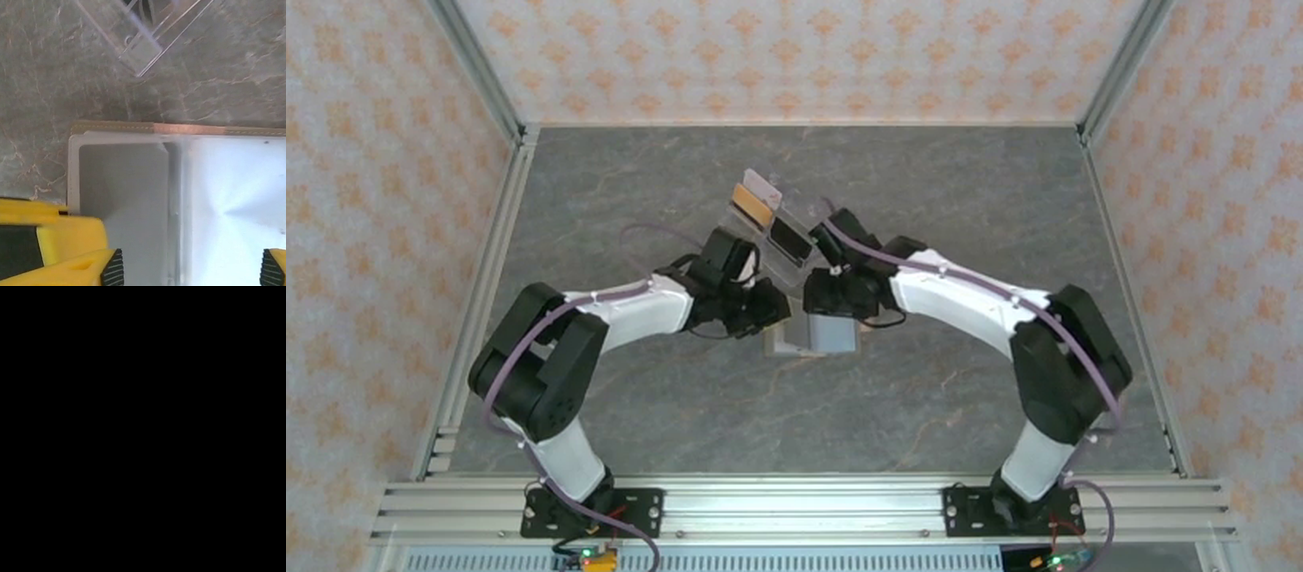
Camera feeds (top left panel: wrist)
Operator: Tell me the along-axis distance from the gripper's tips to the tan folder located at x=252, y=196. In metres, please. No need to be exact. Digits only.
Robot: 0.07
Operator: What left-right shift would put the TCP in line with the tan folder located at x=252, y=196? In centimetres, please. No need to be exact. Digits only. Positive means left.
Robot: -3
